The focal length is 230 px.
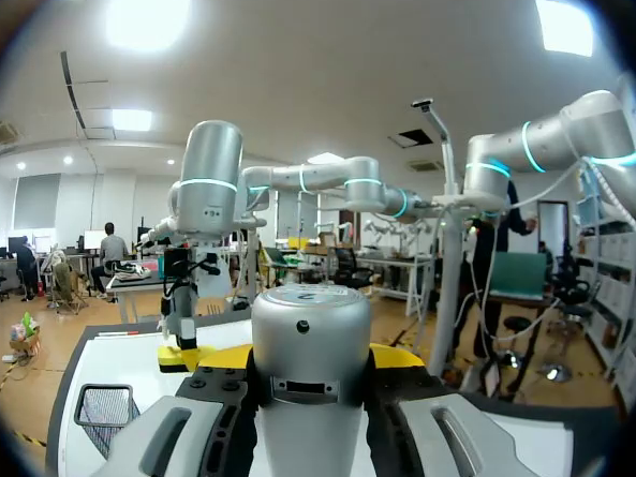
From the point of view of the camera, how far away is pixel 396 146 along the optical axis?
3420 millimetres

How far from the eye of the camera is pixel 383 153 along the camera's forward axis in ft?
12.496

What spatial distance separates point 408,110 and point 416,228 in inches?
69.99

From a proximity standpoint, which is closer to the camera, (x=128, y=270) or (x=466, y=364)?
(x=128, y=270)

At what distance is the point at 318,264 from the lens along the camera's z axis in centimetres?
259.3

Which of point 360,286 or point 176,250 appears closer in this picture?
point 176,250

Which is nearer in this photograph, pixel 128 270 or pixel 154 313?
pixel 128 270

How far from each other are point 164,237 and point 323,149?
3.125m

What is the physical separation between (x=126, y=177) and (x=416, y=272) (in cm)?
558.8

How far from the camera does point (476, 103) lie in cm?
179.1

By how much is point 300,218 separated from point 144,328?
4819 mm

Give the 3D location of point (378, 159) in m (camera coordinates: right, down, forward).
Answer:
(1.150, -1.531, 4.075)

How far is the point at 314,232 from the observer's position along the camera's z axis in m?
5.508

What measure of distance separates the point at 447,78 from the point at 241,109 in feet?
7.937

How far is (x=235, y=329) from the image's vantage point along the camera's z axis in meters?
0.604

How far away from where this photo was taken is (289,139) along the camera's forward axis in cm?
343.6

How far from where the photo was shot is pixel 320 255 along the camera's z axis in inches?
177.47

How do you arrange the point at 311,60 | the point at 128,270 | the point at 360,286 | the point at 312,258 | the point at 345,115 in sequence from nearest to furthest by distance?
the point at 128,270 < the point at 311,60 < the point at 345,115 < the point at 360,286 < the point at 312,258

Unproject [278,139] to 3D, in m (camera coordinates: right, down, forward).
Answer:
(-0.638, -1.612, 3.416)

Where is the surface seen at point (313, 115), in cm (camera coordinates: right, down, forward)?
(-5.2, -161.9, 266.5)

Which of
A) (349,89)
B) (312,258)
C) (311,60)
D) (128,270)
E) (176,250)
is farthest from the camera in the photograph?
(312,258)

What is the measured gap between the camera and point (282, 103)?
7.811ft

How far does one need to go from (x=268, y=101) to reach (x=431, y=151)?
275.4 cm
